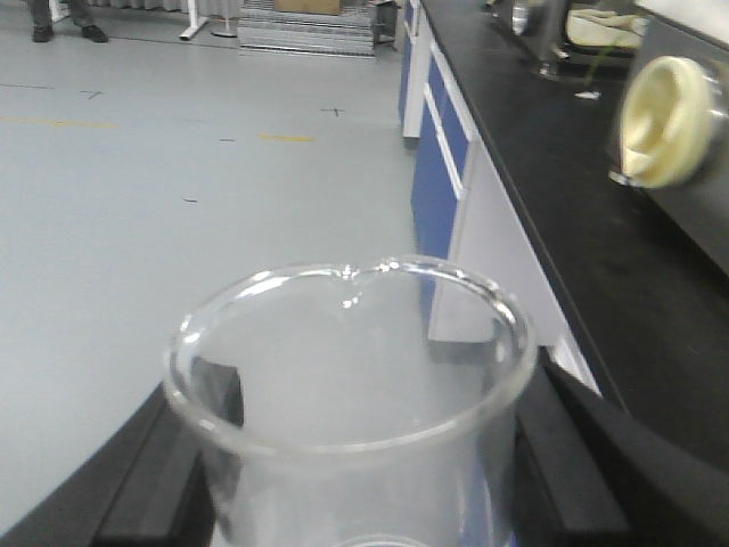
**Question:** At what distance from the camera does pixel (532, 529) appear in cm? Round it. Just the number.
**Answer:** 9

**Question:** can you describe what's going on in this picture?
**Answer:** a clear, round-rimmed container is held up close to the camera by dark gripper fingers. behind it is a wide grey floor, with a black countertop over white and blue cabinets running along the right. someone's legs and dark shoes are just visible at the top left.

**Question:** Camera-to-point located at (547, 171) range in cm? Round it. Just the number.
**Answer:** 87

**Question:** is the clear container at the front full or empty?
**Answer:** it looks empty

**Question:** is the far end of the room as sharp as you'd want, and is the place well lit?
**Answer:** the room is evenly lit, but the picture is a bit soft and low in detail.

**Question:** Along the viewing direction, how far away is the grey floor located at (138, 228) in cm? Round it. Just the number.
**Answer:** 205

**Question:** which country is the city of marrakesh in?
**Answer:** morocco

